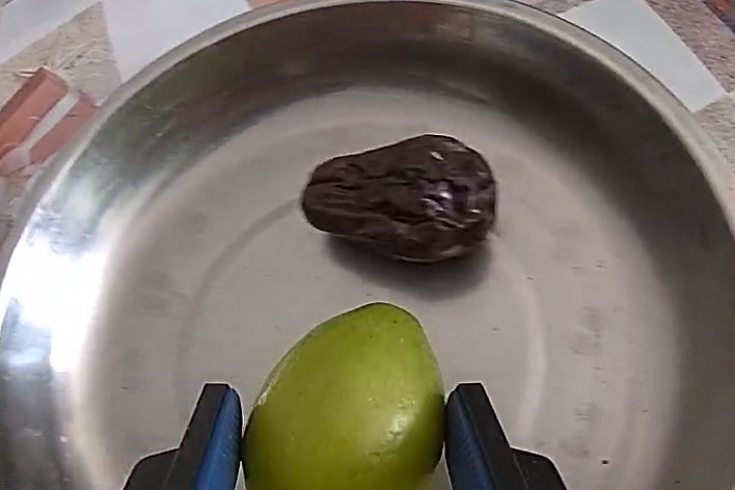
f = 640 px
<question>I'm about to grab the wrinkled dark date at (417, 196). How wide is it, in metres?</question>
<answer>0.03 m</answer>
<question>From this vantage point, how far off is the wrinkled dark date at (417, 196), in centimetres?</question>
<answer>17 cm</answer>
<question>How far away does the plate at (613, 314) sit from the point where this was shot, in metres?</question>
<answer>0.17 m</answer>
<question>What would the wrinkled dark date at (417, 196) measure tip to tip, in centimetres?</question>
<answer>5 cm</answer>
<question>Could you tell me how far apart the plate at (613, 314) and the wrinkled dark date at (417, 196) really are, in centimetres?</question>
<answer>7 cm</answer>
